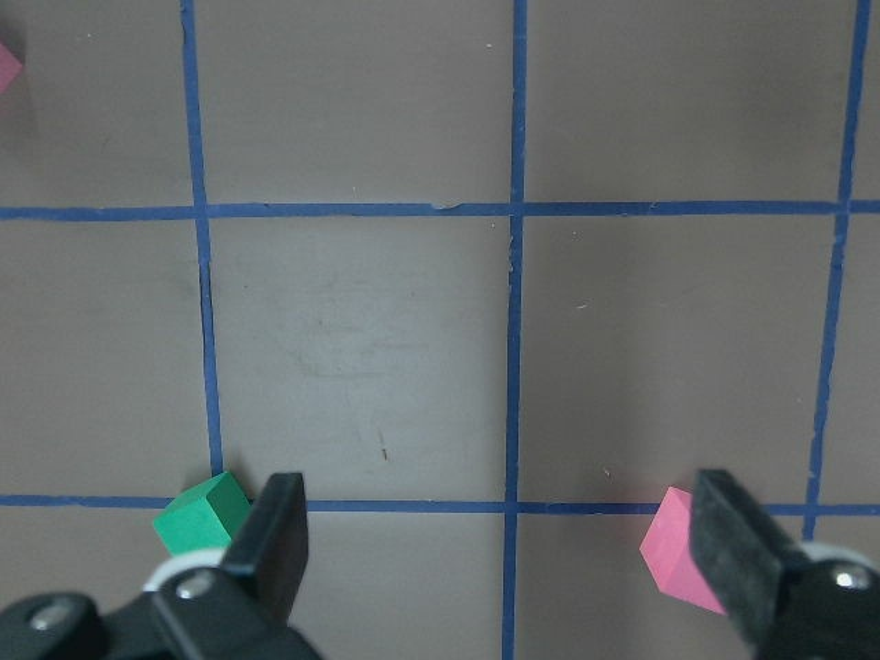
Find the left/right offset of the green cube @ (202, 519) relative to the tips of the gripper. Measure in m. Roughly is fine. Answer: left by 0.20 metres
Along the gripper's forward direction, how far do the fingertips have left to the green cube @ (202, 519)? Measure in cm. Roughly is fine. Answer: 29 centimetres
